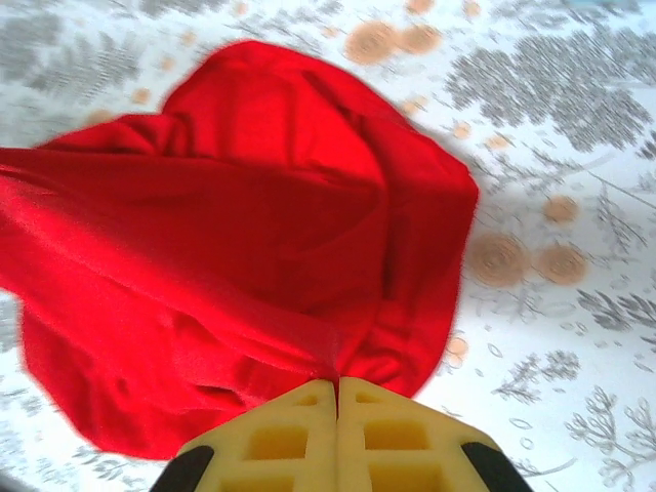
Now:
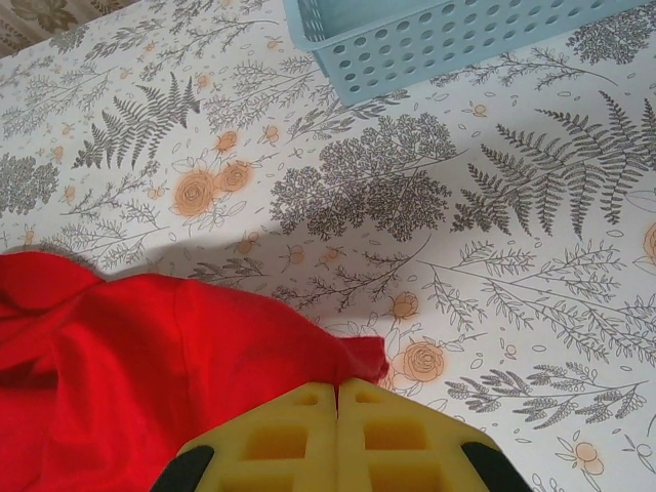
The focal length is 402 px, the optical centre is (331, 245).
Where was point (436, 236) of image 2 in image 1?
[619, 156]
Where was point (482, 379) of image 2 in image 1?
[619, 300]
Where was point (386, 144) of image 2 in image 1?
[595, 53]
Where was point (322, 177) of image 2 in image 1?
[512, 66]
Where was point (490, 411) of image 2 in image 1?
[617, 330]
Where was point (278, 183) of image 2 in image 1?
[462, 59]
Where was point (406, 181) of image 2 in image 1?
[604, 95]
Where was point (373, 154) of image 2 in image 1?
[577, 59]
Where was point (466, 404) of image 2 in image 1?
[594, 316]
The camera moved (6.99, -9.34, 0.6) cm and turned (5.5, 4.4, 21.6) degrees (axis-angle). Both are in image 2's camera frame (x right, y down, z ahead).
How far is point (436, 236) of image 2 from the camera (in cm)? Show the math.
In image 1: (619, 156)
Lens distortion: small
With the camera's turn undone = (619, 156) rotated by (-5.5, -4.4, -21.6) degrees = (527, 111)
Disparity in y = 111 - 236 = -125 px
Pixels from centre = 111 - 245 = -134 px
Depth = (focal length · move down - pixels from centre · move ahead) / disparity = (402 · (-9.34) - (-134) · 0.6) / (-125) = (-3754.68 - (-80.4)) / (-125) = -3674.28 / (-125) = 29.4 cm
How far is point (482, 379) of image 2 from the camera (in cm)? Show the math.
In image 1: (619, 300)
Lens distortion: small
With the camera's turn undone = (619, 300) rotated by (-5.5, -4.4, -21.6) degrees = (583, 235)
Disparity in y = 235 - 379 = -144 px
Pixels from centre = 235 - 245 = -10 px
Depth = (focal length · move down - pixels from centre · move ahead) / disparity = (402 · (-9.34) - (-10) · 0.6) / (-144) = (-3754.68 - (-6)) / (-144) = -3748.68 / (-144) = 26.0 cm
